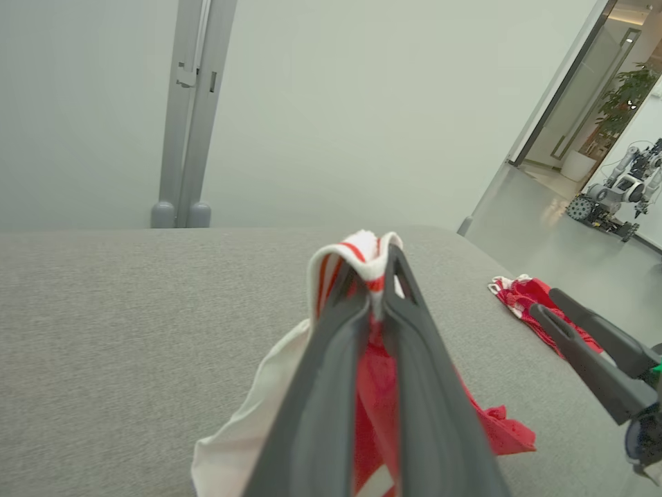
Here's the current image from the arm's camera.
From the lens, the spot at (137, 209) is about 670 millimeters away.
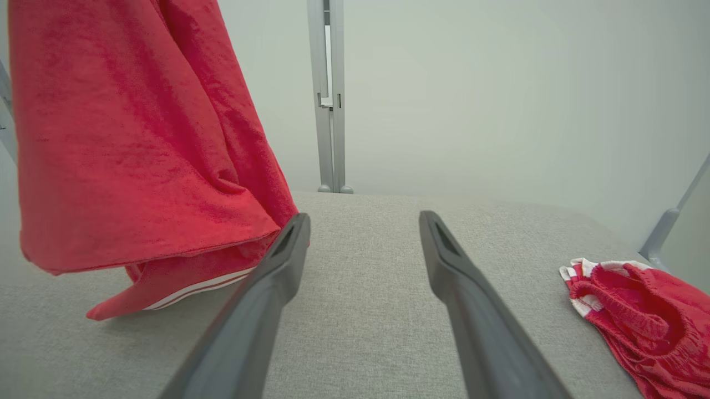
From the lens, the spot at (171, 351) is about 238 millimeters away.
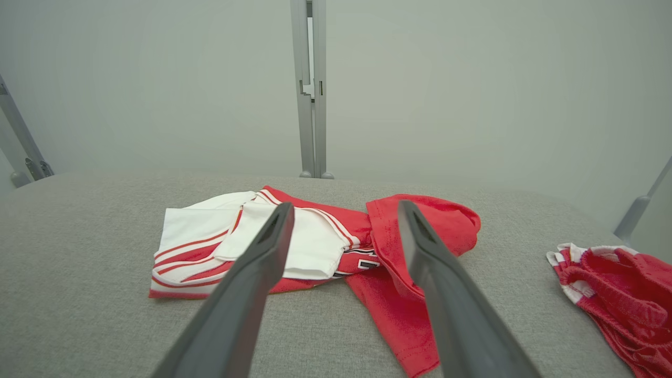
From the lens, the spot at (111, 74) is about 712 millimeters away.
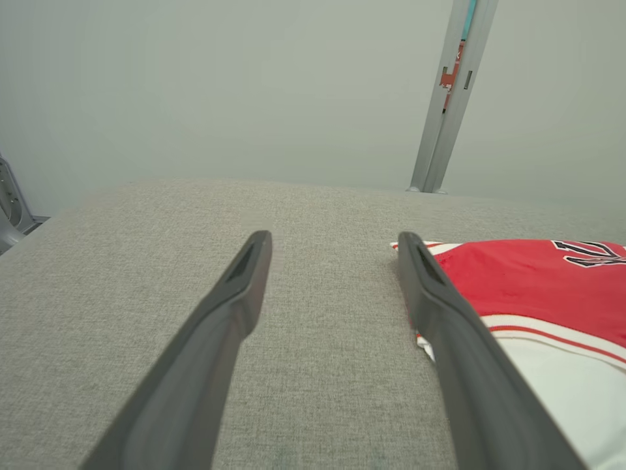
From the lens, the spot at (2, 436) is about 162 millimeters away.
